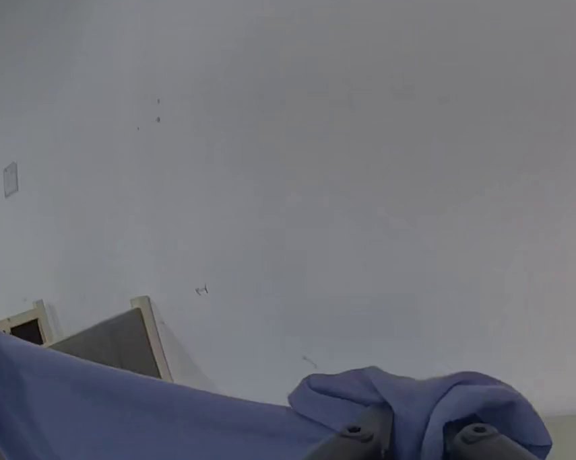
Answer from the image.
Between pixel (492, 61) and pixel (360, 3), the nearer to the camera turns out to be pixel (492, 61).
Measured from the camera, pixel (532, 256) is 72.7 cm away.
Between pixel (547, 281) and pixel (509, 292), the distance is 9.4 cm.
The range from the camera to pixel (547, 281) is 71.5 cm.
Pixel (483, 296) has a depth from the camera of 79.3 cm.
